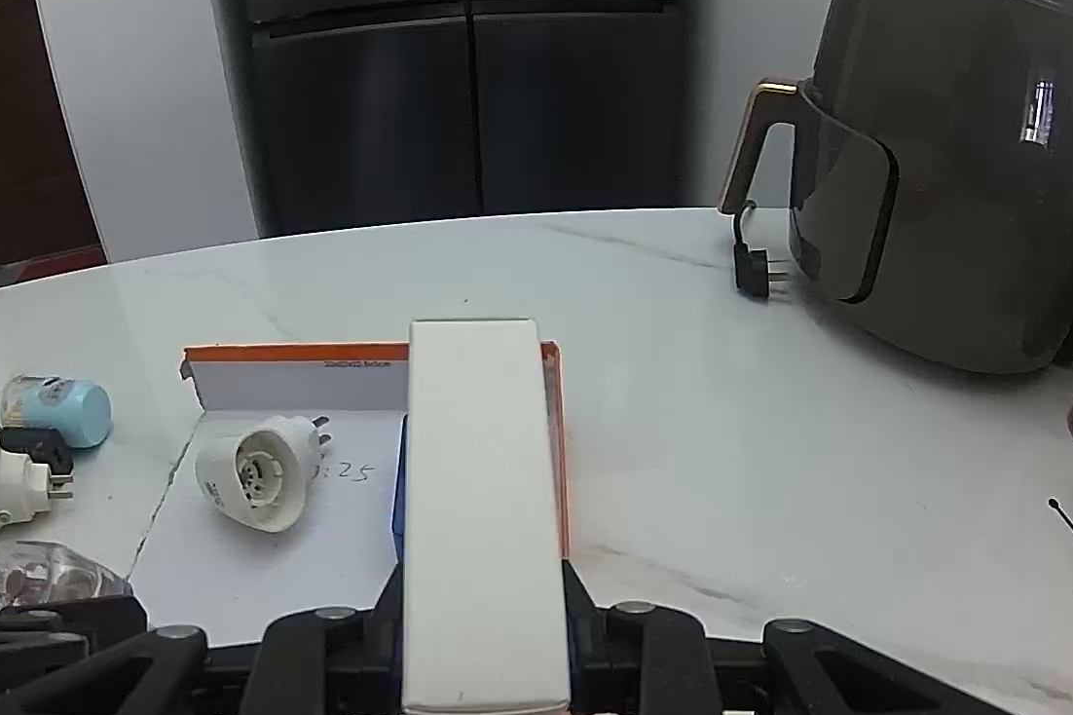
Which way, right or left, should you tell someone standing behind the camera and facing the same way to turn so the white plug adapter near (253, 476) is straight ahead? left
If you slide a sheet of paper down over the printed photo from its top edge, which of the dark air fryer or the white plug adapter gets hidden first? the dark air fryer
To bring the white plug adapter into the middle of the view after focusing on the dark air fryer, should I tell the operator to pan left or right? left
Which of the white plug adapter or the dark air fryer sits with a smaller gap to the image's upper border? the dark air fryer
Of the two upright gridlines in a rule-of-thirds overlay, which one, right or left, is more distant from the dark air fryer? left
